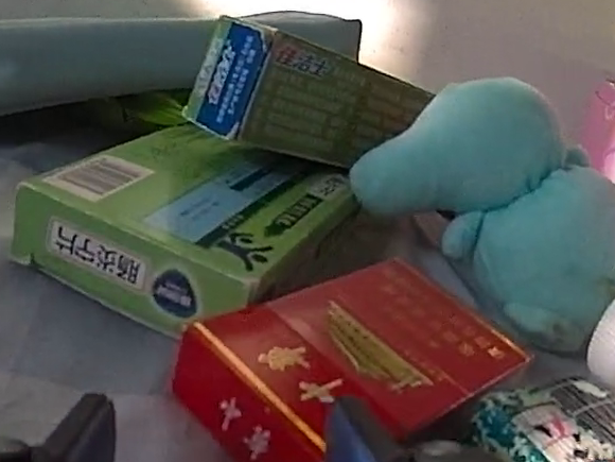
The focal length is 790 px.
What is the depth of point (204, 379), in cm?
19.3
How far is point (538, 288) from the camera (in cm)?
25.7
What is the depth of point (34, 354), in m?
0.208
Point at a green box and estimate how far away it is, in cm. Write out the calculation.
Location: (286, 95)
Opposite edges: (287, 155), (328, 49)
Span in pixels = sqrt((328 - 287)**2 + (155 - 49)**2) = 114 px
Physical span ~ 4.0 cm
Distance = focal length * physical span / span in pixels = 790 * 4.0 / 114 = 27.7 cm
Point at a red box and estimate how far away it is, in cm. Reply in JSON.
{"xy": [263, 373], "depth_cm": 18.5}
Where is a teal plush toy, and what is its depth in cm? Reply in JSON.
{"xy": [545, 234], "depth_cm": 25.7}
